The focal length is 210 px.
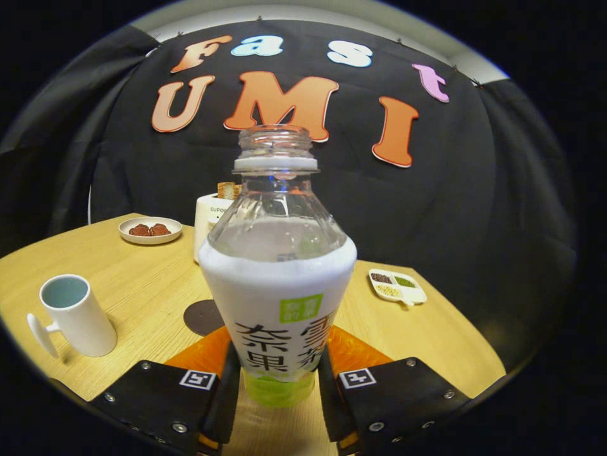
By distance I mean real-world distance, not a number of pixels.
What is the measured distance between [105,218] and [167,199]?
44.7 cm

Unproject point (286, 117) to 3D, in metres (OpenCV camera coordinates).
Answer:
(-0.041, -0.390, 0.553)

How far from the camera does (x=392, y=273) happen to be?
19.55 inches

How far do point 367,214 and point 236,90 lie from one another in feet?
2.138

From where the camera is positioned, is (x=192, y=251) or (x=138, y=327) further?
(x=192, y=251)

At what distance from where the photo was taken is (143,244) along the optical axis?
0.381 metres

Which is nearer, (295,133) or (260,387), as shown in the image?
(295,133)

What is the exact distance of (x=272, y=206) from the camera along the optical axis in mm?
71

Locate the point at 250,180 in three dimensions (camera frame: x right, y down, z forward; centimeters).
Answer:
(-1.9, -2.0, 7.3)

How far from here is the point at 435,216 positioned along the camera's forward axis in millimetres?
627

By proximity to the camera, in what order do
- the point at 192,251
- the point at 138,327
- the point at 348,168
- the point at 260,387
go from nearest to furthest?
the point at 260,387 < the point at 138,327 < the point at 192,251 < the point at 348,168

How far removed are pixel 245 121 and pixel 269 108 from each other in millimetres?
91

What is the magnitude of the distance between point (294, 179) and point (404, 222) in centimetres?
65.7

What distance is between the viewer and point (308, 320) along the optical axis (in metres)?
0.070

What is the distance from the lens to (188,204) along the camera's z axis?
2.107ft

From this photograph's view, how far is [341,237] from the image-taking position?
7.8 cm

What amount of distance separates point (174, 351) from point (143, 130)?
90.0 centimetres

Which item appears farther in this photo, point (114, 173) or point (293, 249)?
point (114, 173)

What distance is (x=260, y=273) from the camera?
0.196ft

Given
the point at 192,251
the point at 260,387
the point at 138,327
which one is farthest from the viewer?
the point at 192,251

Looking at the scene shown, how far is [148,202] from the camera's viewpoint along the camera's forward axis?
0.648m

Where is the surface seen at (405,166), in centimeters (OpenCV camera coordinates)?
(33.6, -22.9, 58.9)

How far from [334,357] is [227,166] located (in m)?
0.648
